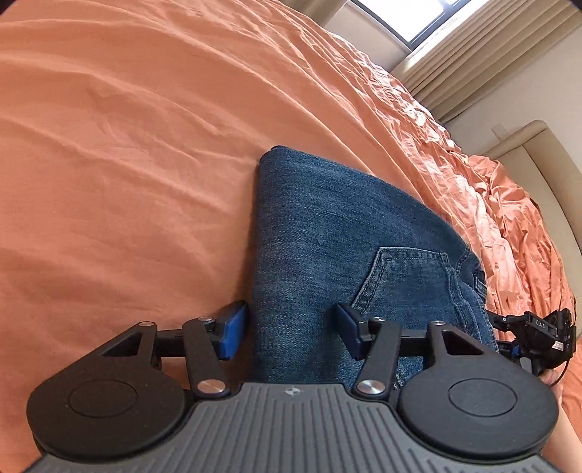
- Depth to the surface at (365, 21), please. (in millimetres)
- Approximately 1148 mm.
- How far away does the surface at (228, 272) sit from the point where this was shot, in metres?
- 0.149 m or so.
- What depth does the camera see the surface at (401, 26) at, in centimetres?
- 123.2 cm, roughly.
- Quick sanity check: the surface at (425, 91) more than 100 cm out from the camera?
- yes
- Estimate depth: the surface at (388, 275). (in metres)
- Looks like 0.178 m.
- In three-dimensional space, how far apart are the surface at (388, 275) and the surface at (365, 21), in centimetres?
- About 166.7 cm apart.
